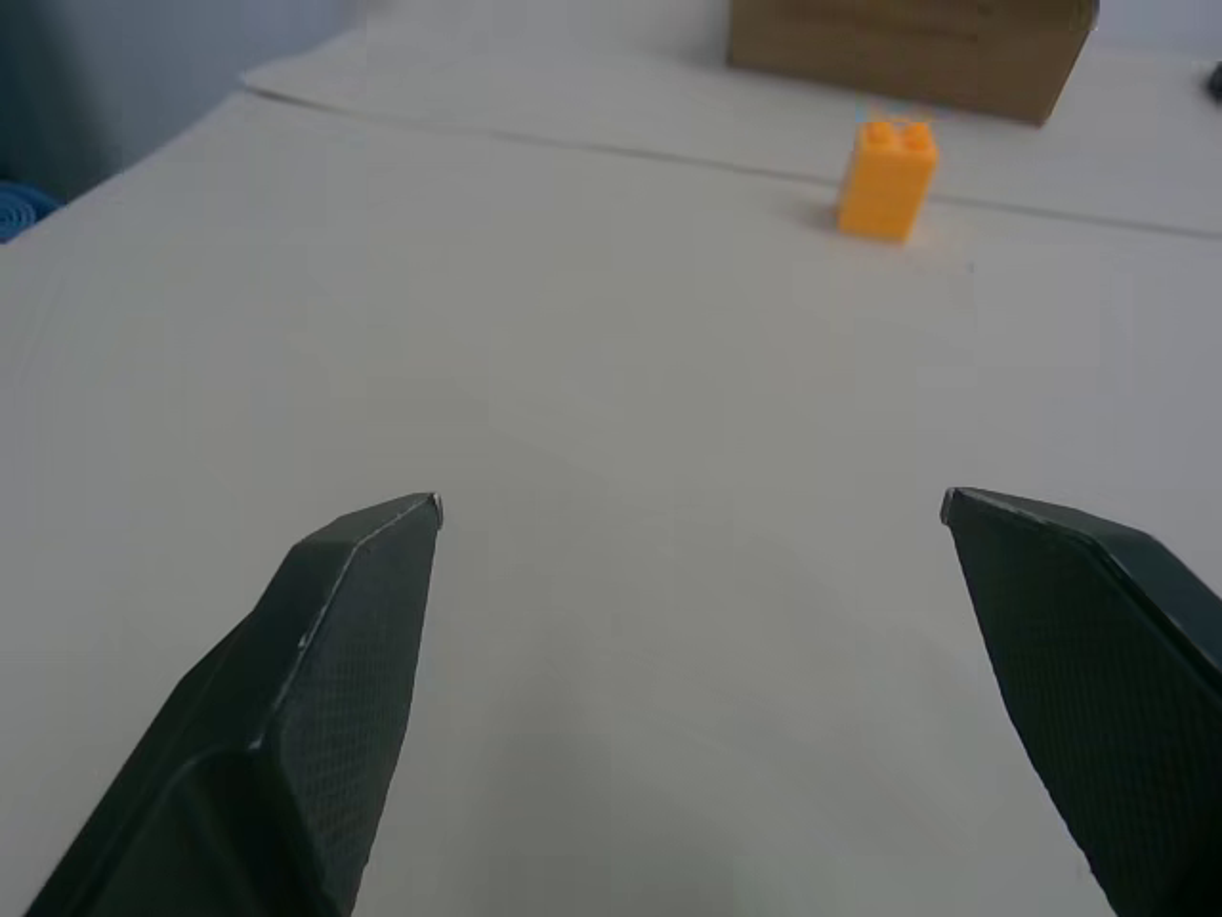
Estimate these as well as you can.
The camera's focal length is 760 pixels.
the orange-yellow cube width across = 3.3 cm.
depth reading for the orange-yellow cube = 30.6 cm.
